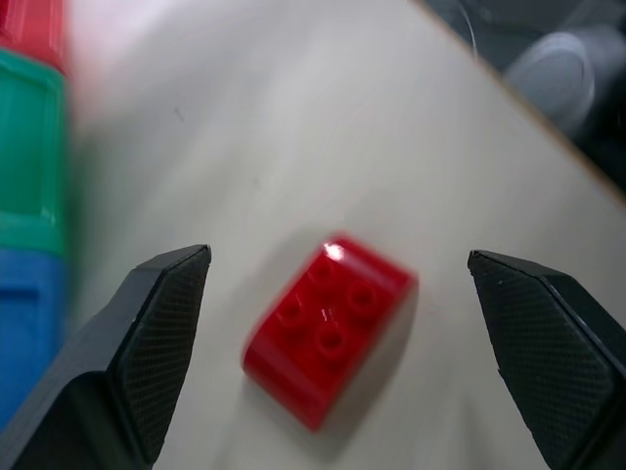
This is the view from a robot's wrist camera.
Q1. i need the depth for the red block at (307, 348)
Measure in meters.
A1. 0.121 m

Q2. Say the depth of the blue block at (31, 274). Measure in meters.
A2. 0.144 m

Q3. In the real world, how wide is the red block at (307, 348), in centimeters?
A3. 3.3 cm

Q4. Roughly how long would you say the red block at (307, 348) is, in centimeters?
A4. 5.8 cm

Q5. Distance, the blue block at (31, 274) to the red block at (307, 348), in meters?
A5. 0.109 m

